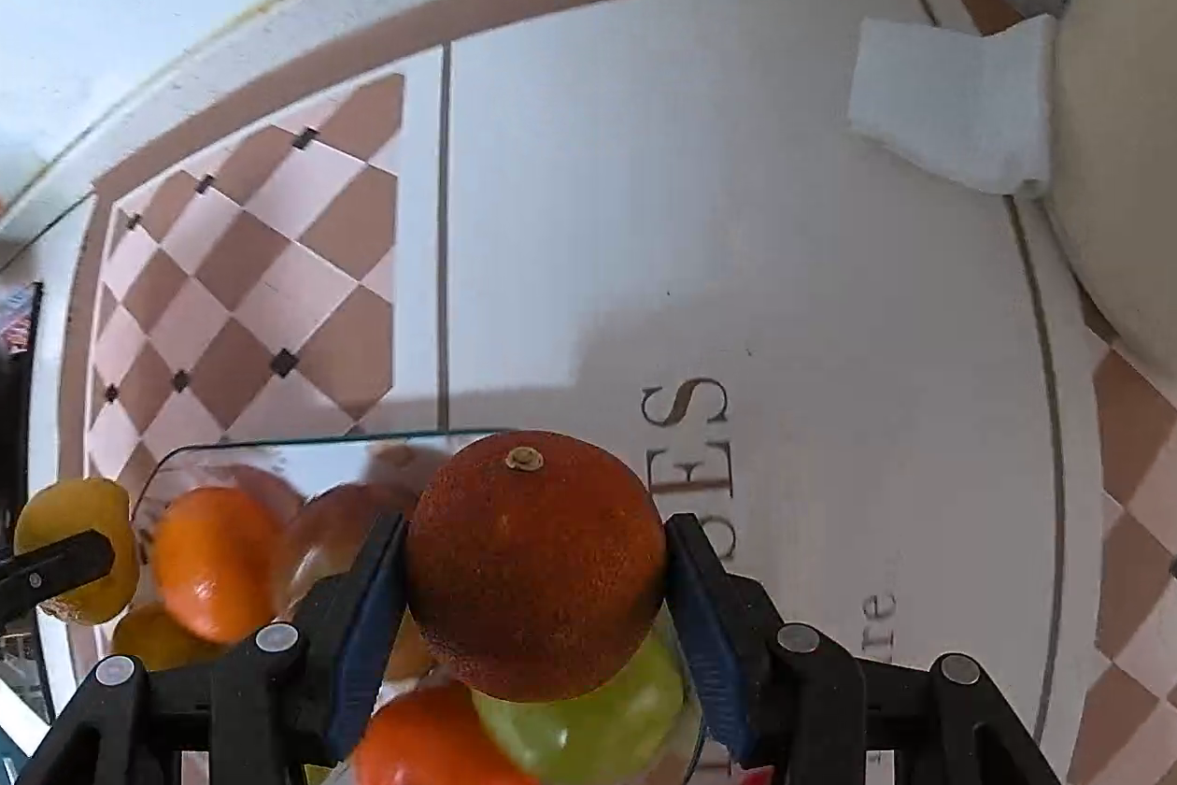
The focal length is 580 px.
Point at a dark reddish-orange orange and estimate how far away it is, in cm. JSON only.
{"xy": [536, 537], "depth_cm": 9.1}
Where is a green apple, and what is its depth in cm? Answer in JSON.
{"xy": [593, 740], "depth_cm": 12.2}
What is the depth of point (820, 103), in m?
0.181
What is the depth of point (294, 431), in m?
0.236
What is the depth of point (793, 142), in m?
0.183
